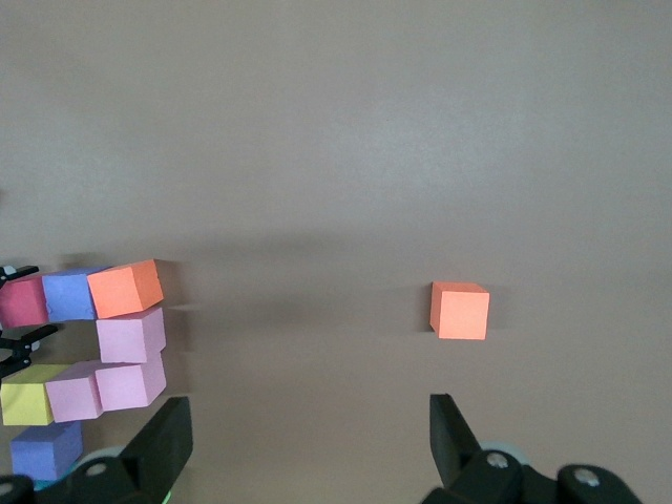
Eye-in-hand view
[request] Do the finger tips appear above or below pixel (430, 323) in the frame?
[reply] The finger tips appear below pixel (430, 323) in the frame.
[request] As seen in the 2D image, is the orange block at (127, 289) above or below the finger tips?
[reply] The orange block at (127, 289) appears above the finger tips in the 2D image.
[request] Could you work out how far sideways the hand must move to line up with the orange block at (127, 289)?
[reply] From here, 25.5 cm left.
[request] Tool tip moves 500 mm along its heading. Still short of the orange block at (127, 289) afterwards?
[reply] Nope
